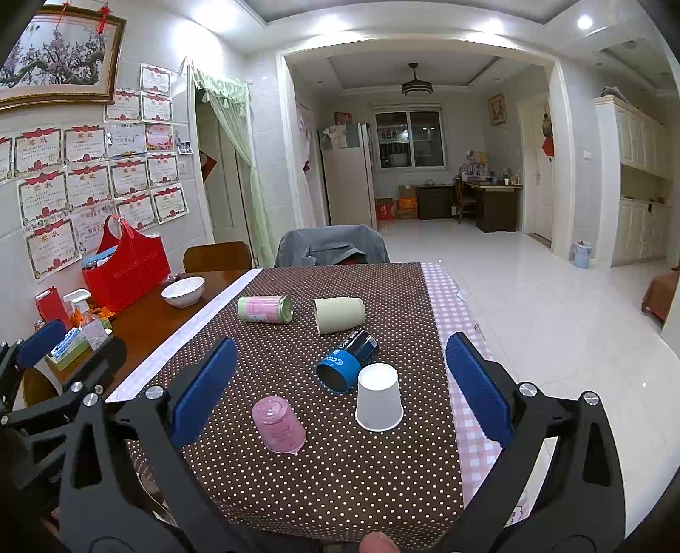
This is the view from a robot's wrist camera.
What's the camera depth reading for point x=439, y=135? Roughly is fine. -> 15 ft
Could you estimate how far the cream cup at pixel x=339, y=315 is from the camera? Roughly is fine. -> 2 ft
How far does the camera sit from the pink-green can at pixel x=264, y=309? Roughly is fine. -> 2 ft
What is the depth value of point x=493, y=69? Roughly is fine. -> 8 ft
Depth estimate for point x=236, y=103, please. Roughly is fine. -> 6 ft
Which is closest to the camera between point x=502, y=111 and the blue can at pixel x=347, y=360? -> the blue can at pixel x=347, y=360
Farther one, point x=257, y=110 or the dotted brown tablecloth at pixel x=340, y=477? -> point x=257, y=110
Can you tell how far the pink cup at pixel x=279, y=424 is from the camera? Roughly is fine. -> 1 ft
